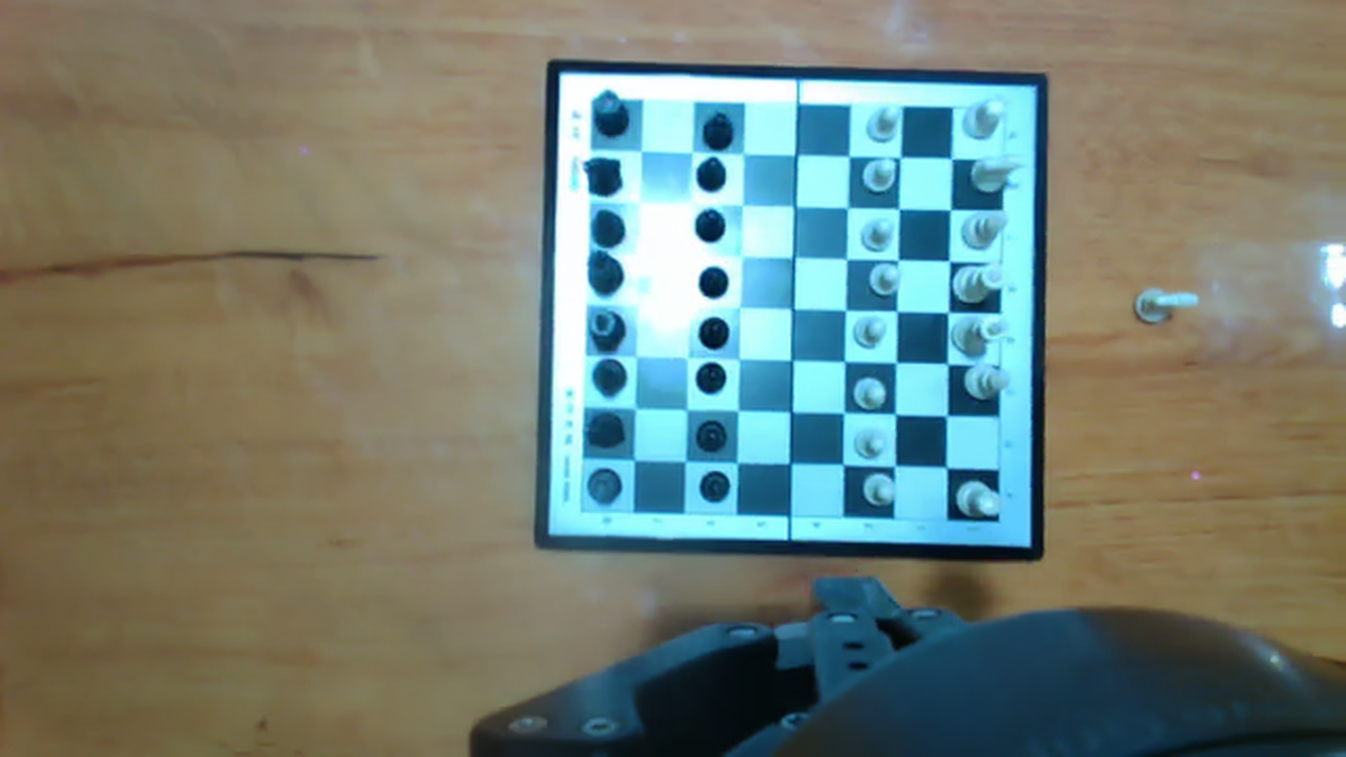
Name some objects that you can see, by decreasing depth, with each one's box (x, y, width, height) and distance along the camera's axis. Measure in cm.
- white chess piece: [1136, 288, 63, 36], 42.5 cm
- chessboard: [536, 61, 511, 498], 41.6 cm
- white chess piece: [866, 107, 34, 36], 41.4 cm
- black chess piece: [696, 158, 32, 33], 41.4 cm
- white chess piece: [953, 315, 54, 42], 41.4 cm
- white chess piece: [961, 210, 49, 40], 41.4 cm
- white chess piece: [862, 219, 34, 33], 41.4 cm
- white chess piece: [869, 263, 31, 33], 41.4 cm
- white chess piece: [953, 263, 52, 42], 41.3 cm
- white chess piece: [862, 158, 36, 35], 41.3 cm
- white chess piece: [864, 473, 32, 34], 41.2 cm
- white chess piece: [854, 378, 34, 32], 41.2 cm
- white chess piece: [955, 482, 46, 37], 41.1 cm
- white chess piece: [963, 364, 47, 36], 41.0 cm
- white chess piece: [963, 99, 42, 40], 41.0 cm
- black chess piece: [589, 250, 36, 46], 41.0 cm
- black chess piece: [591, 210, 36, 38], 40.9 cm
- black chess piece: [593, 90, 36, 47], 40.5 cm
- white chess piece: [972, 158, 52, 35], 40.5 cm
- black chess piece: [589, 309, 38, 44], 38.3 cm

